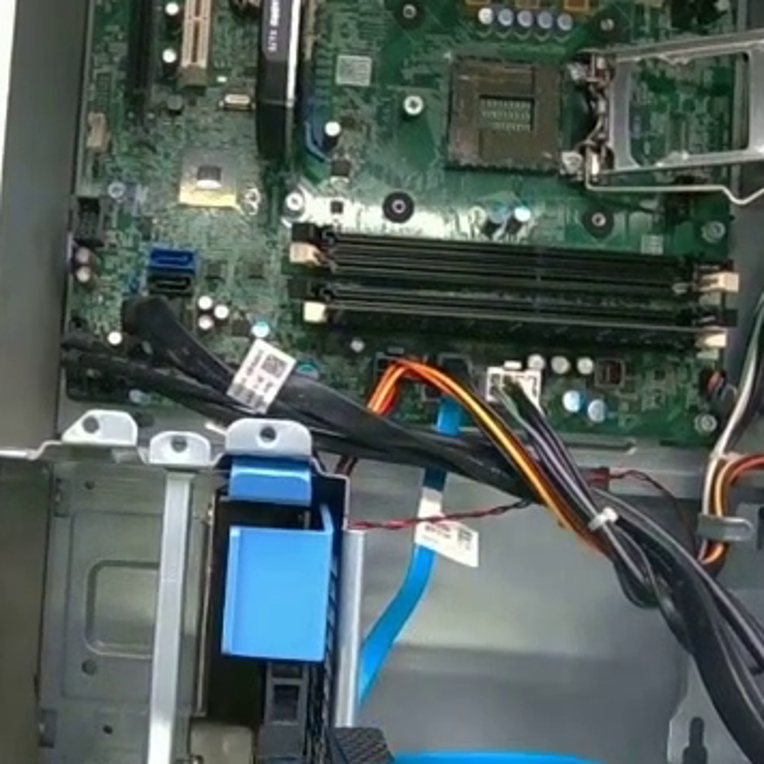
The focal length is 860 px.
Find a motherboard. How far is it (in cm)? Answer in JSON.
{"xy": [348, 116], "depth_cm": 31.9}
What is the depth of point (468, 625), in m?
0.330
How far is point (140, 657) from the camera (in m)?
0.326
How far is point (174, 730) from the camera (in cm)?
17.6
